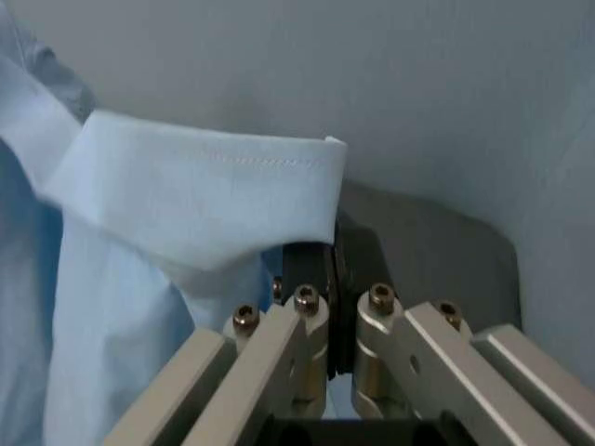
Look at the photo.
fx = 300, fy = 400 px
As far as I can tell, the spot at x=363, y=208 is 60.7 centimetres from the camera.
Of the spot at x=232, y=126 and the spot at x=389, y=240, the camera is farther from the spot at x=232, y=126.
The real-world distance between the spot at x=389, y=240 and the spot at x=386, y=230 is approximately 2.0 centimetres.
